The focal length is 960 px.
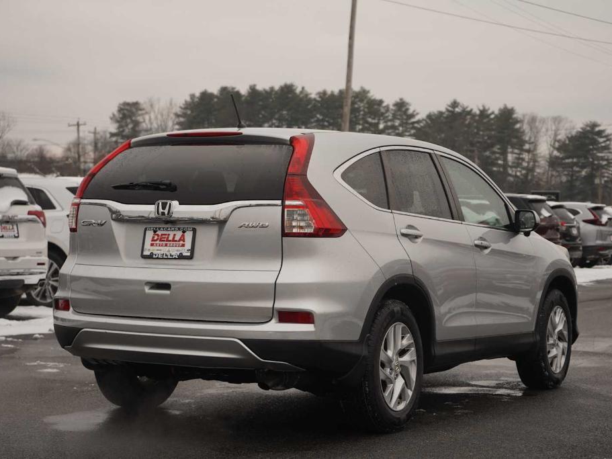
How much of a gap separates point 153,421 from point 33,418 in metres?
0.78

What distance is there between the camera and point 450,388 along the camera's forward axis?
296 inches

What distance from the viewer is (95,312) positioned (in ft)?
17.9

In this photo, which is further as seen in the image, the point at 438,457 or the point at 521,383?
the point at 521,383

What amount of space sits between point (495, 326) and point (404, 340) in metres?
1.22

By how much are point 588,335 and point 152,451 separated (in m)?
7.19

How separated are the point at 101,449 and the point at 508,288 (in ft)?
10.3

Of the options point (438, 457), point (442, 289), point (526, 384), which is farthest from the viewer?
point (526, 384)

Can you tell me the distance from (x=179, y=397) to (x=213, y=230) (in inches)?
86.2

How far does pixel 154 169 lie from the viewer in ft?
18.0

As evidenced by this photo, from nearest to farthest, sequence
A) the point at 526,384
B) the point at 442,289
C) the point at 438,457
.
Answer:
the point at 438,457 < the point at 442,289 < the point at 526,384

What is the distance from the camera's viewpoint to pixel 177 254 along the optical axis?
5225 millimetres

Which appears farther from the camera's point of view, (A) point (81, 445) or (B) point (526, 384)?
(B) point (526, 384)

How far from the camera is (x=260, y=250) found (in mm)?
5086

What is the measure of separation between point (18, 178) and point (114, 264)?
7.27 metres

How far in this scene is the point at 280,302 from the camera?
4991mm

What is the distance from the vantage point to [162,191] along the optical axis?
5364 mm

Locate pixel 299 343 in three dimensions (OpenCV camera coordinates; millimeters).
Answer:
(-31, 592, 4993)

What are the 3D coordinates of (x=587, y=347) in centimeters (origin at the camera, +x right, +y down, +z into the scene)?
(296, 124, 1003)

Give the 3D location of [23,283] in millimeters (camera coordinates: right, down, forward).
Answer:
(-3484, 662, 11848)

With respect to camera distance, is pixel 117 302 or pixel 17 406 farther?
pixel 17 406

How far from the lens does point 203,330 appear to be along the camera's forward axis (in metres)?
5.04

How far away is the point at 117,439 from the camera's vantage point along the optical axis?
5.55 metres
